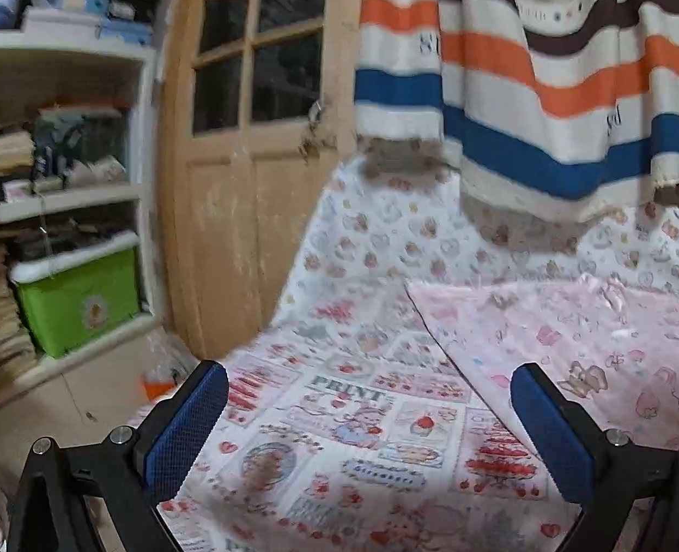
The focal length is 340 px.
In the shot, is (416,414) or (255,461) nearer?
(255,461)

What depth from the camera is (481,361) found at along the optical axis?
25.1 centimetres

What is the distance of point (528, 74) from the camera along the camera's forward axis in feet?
1.154

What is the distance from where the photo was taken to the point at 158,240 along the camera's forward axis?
1.083 metres

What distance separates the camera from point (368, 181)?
1.957ft

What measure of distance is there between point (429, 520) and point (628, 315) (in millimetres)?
337

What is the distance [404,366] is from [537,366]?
0.546ft

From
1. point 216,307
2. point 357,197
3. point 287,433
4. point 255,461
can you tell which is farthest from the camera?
point 216,307

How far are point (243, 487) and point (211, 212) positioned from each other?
100.1cm

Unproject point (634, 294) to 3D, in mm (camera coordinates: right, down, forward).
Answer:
(417, 31, 340)

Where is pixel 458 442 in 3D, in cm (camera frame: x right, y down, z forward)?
(6.6, 9.7, 16.8)

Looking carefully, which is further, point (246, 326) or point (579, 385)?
point (246, 326)

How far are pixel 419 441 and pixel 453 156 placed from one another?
0.496m

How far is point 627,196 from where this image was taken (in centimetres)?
39.2

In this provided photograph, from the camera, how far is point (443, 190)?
0.542 m

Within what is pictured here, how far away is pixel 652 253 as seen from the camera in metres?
0.392

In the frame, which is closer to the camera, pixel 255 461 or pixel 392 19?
pixel 255 461

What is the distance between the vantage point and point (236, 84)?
0.880m

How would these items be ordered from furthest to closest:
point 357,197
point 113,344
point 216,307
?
point 216,307 > point 113,344 > point 357,197

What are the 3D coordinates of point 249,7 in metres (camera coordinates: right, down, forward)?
(-0.303, -0.829, 0.770)

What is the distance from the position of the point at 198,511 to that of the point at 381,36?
600mm

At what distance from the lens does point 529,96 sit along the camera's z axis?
0.358m

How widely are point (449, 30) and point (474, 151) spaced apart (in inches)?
9.52
